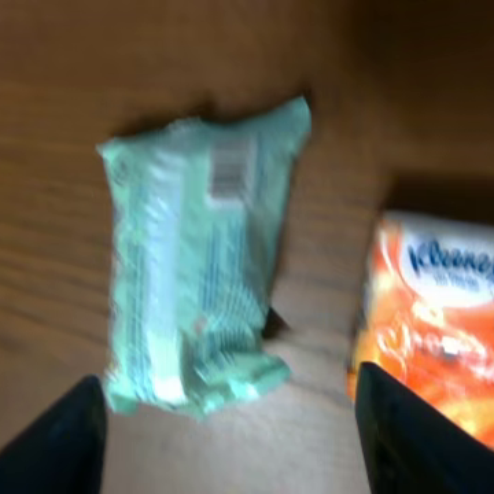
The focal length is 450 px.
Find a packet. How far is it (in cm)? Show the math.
Location: (201, 172)
Edges: (204, 120), (210, 410)
Size in the image = √((210 − 204)² + (410 − 120)²) = 290 px
Actual size ≈ 10.0 cm
Distance = focal length × actual size / size in the image = 450 × 10.0 / 290 = 15.5 cm
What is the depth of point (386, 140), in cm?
16.7
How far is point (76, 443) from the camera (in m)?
0.076
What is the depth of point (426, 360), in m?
0.150
